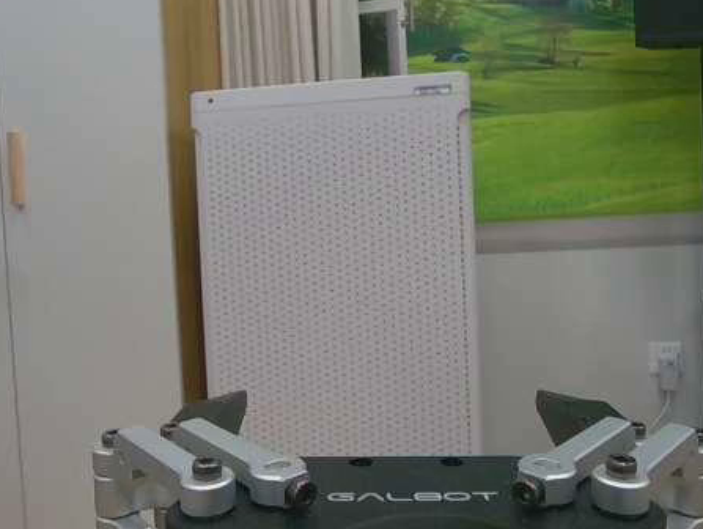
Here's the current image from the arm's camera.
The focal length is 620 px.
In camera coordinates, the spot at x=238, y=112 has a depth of 49.6 inches.
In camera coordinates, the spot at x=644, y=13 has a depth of 53.9 inches.
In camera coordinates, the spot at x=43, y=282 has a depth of 55.5 inches.
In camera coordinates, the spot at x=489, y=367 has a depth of 68.5 inches.
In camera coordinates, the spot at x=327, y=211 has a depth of 48.8 inches.
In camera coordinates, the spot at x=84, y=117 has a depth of 53.7 inches.
